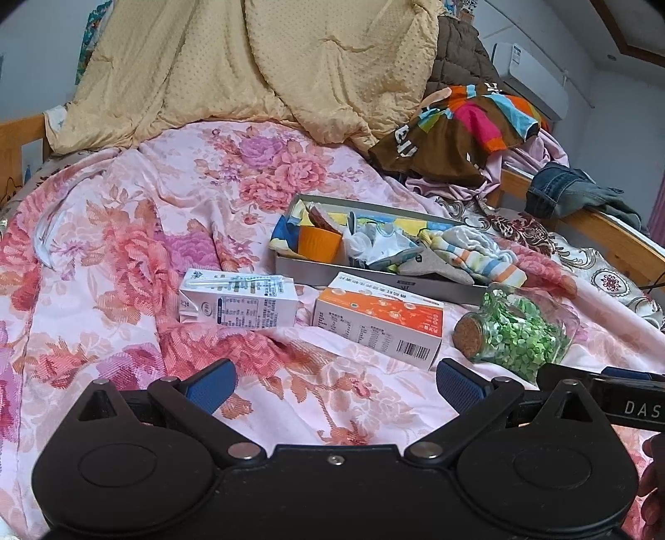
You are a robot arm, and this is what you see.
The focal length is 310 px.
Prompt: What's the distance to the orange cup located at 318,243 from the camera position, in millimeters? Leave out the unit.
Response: 378

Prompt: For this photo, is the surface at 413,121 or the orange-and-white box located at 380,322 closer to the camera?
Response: orange-and-white box located at 380,322

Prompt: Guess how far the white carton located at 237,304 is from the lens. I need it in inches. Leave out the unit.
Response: 10.7

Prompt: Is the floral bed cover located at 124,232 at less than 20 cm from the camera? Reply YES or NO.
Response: NO.

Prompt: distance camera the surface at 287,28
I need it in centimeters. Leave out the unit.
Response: 79.9

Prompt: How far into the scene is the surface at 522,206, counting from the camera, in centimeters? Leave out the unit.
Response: 65.1

